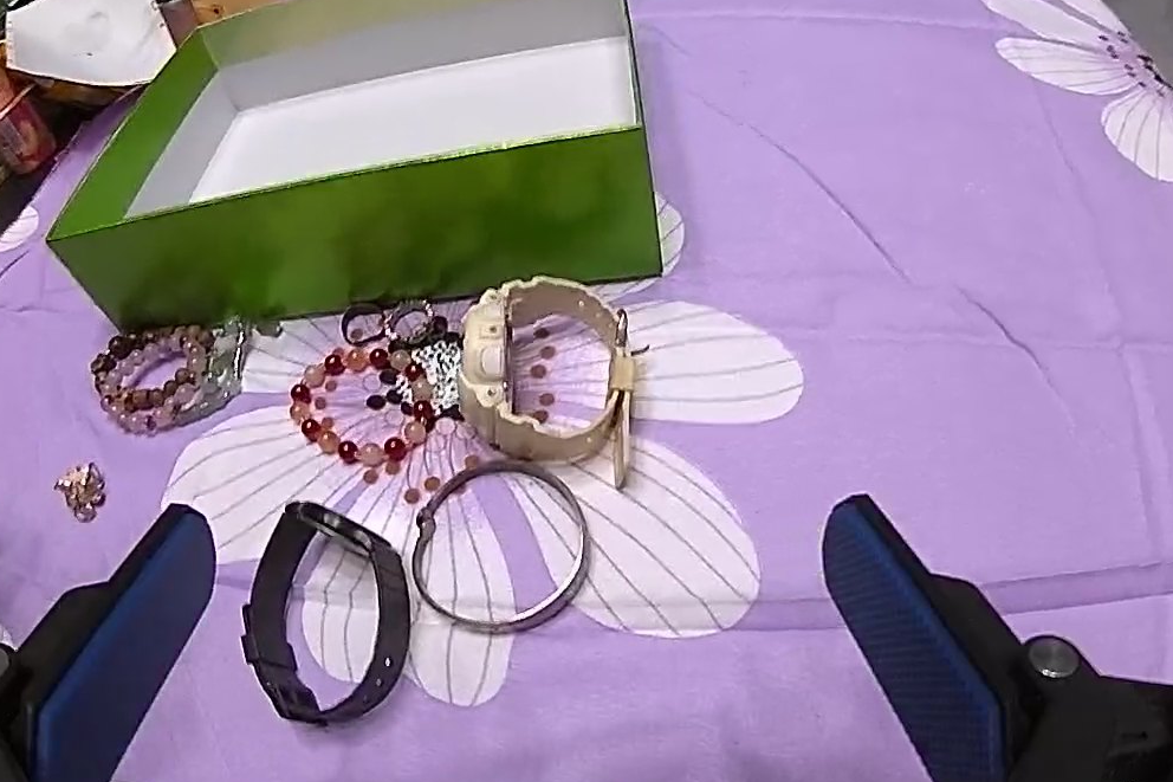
1. Tell me the distance from the viewpoint to the watch @ [510, 305]. Give it in mm.
260 mm
2. Tell me the distance from the viewpoint to the green box. Give it in mm.
392 mm
3. Tell me the distance from the viewpoint to the purple cloth. Give it in mm.
252 mm
